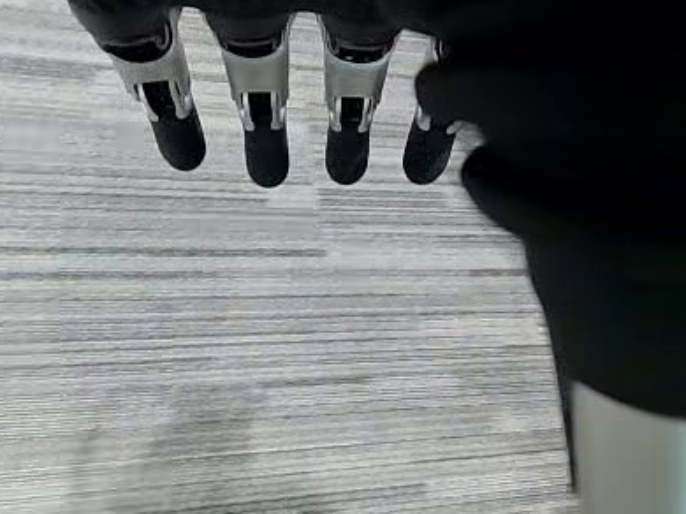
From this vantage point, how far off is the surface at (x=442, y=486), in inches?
22.7 inches
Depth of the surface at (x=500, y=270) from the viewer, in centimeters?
73.3 centimeters
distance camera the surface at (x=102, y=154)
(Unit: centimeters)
63.4 centimeters
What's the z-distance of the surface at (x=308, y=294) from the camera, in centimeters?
63.1 centimeters
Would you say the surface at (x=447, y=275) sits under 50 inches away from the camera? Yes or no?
Yes
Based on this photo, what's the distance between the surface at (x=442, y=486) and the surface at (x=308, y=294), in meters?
0.251 meters
